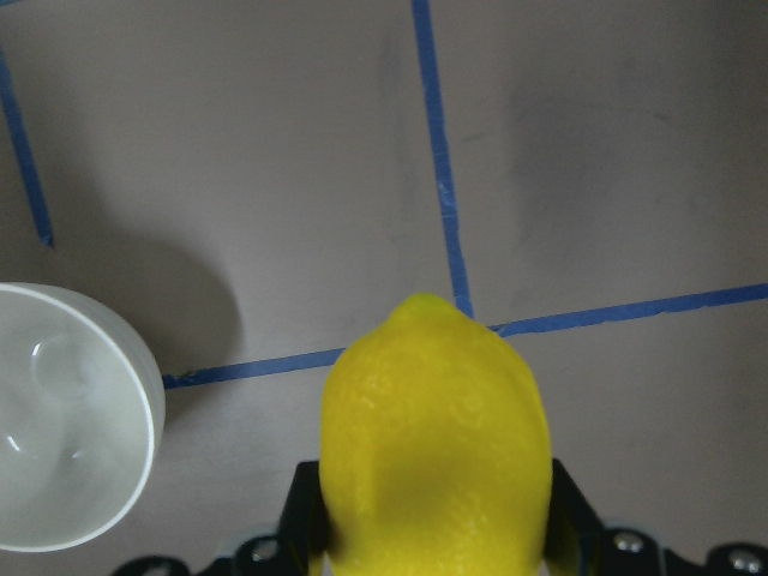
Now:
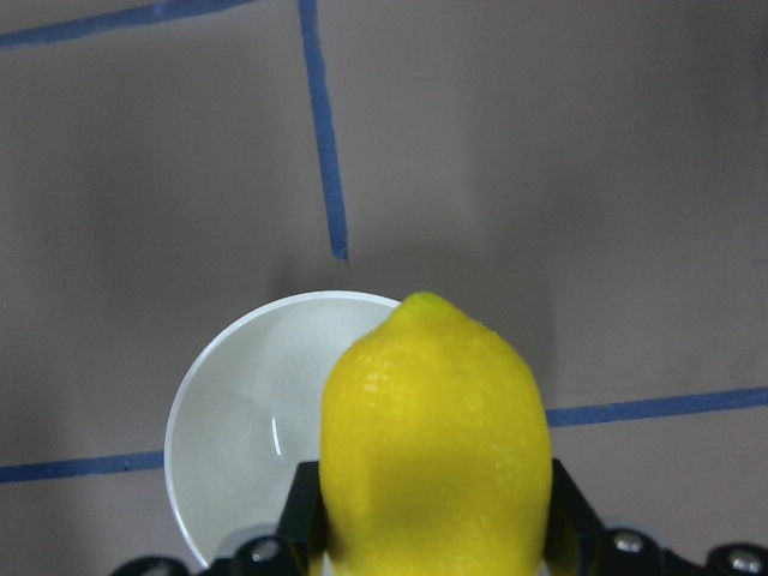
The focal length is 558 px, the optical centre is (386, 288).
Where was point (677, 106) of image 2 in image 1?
[291, 124]
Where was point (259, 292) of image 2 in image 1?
out of view
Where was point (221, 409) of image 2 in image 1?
out of view
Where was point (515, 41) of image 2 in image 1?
[155, 73]
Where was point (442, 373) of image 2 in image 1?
moved
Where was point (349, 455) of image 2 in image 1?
moved
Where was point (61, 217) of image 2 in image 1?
out of view
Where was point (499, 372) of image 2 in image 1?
moved
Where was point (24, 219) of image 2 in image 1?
out of view
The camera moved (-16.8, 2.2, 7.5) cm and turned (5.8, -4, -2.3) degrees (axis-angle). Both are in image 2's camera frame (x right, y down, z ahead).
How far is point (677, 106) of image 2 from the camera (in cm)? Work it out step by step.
In image 1: (291, 124)
Lens distortion: small
Without the rotation = (291, 124) rotated by (-5.8, 4, 2.3) degrees = (338, 182)
Shift in x = 338 − 677 = -339 px
Pixels from centre = 338 − 386 = -48 px
Depth = (focal length × move right − pixels from centre × move ahead) / shift = (558 × (-16.8) − (-48) × 7.5) / (-339) = (-9374.4 − (-360)) / (-339) = -9014.4 / (-339) = 26.6 cm
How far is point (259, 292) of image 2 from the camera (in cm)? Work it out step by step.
In image 1: out of view, so can't triangulate
Depth by eye ≈ 29.0 cm
